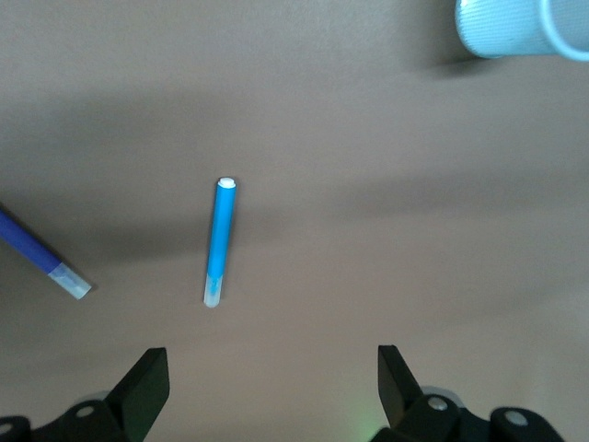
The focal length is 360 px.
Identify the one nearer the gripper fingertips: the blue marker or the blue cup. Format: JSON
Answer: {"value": "blue marker"}
